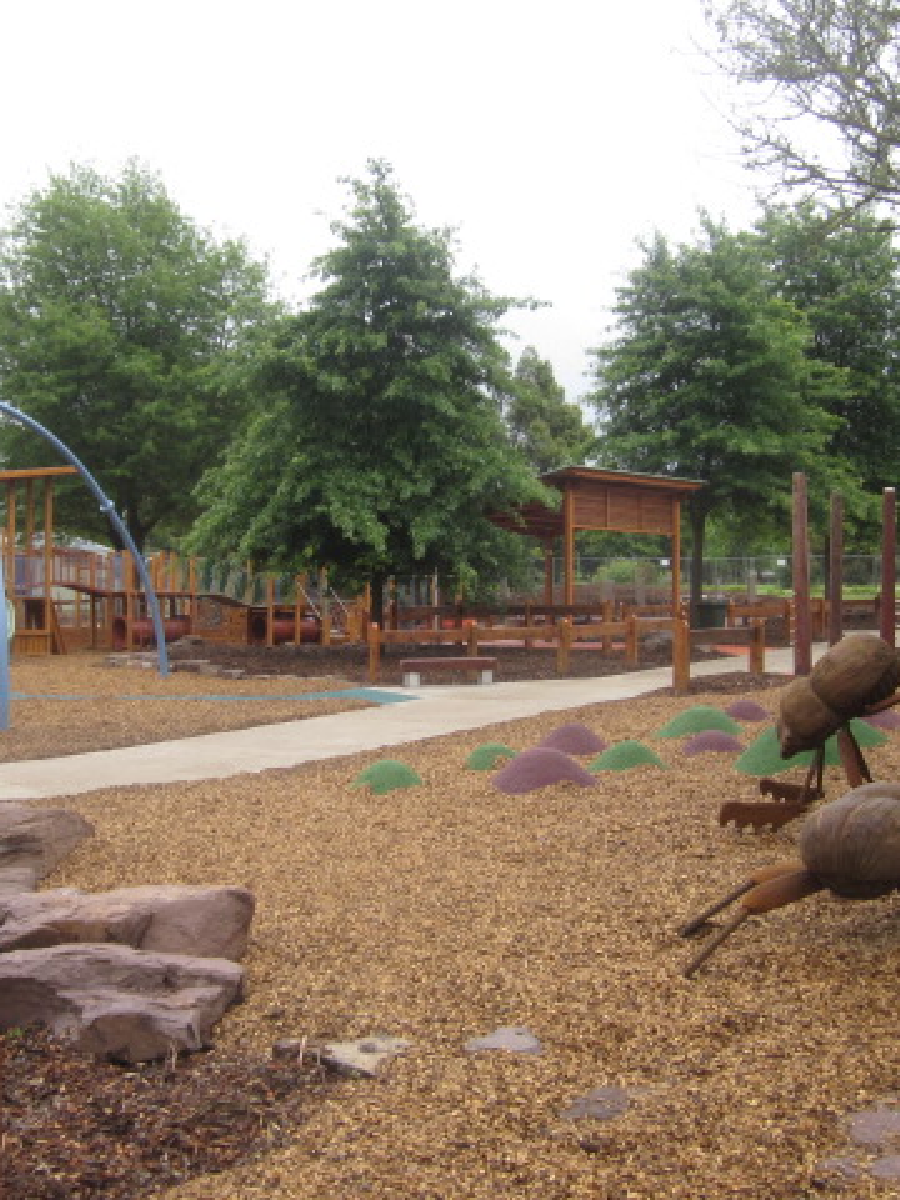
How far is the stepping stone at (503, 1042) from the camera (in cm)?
352.9
